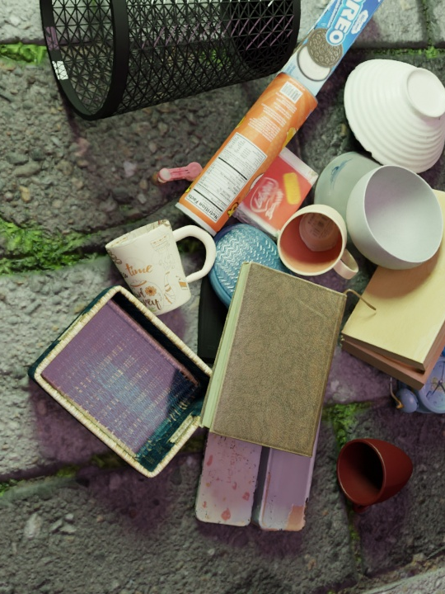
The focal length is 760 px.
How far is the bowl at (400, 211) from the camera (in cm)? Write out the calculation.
Edges: (394, 165), (394, 270)
Real size parallel to the image plane ≈ 13.5 cm
Size in the image = 270 − 165 = 105 px
Depth = focal length × real size / size in the image = 760 × 13.5 / 105 = 97.7 cm
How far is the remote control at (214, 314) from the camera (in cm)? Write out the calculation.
Edges: (209, 276), (202, 359)
Real size parallel to the image plane ≈ 10.7 cm
Size in the image = √((209 − 202)² + (359 − 276)²) = 83 px
Depth = focal length × real size / size in the image = 760 × 10.7 / 83 = 98.0 cm
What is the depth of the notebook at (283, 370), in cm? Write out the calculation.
Edges: (296, 276), (254, 444)
Real size parallel to the image plane ≈ 21.2 cm
Size in the image = √((296 − 254)² + (444 − 276)²) = 173 px
Depth = focal length × real size / size in the image = 760 × 21.2 / 173 = 93.1 cm
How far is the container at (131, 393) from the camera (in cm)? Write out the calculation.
Edges: (68, 326), (190, 436)
Real size parallel to the image plane ≈ 19.4 cm
Size in the image = √((190 − 68)² + (436 − 326)²) = 164 px
Depth = focal length × real size / size in the image = 760 × 19.4 / 164 = 89.9 cm
